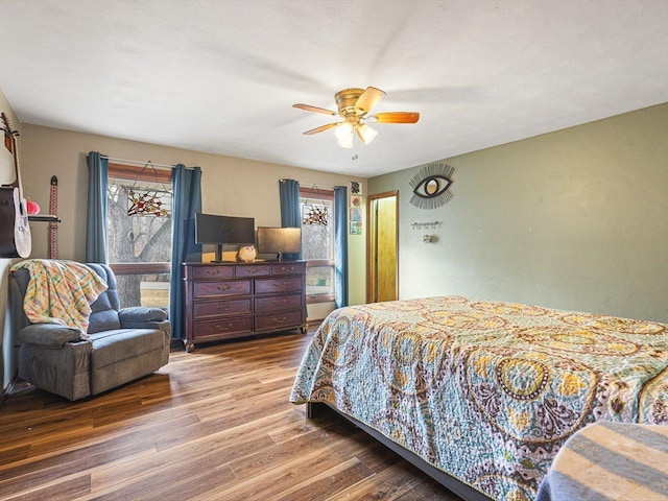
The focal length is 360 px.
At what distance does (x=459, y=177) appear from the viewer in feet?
15.4

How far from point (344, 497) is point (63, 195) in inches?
156

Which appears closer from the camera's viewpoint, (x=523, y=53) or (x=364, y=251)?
(x=523, y=53)

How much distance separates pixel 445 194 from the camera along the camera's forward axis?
4910 mm

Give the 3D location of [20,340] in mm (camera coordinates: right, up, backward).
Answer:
(-2466, -710, -2814)

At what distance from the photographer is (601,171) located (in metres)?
3.42

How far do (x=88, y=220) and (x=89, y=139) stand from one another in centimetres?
90

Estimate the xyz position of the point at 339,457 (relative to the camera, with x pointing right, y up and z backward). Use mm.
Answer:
(33, -1188, -2053)

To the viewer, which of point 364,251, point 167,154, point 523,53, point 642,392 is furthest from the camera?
point 364,251

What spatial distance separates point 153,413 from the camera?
2.58m

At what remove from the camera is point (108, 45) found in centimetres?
217

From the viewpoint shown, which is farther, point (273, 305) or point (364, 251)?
point (364, 251)

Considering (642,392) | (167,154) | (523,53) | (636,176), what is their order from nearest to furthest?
(642,392) < (523,53) < (636,176) < (167,154)

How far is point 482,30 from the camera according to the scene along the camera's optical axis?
2.02m

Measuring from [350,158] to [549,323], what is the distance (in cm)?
334

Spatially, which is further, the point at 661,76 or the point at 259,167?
the point at 259,167

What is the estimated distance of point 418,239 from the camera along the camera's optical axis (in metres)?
5.36

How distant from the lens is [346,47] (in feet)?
7.16

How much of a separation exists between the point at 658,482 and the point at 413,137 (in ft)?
12.3

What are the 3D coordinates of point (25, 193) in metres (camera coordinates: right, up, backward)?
(-3.06, 0.56, -3.55)

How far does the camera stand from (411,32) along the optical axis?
204cm

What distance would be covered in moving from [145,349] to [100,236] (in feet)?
4.88

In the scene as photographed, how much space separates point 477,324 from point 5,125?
373cm
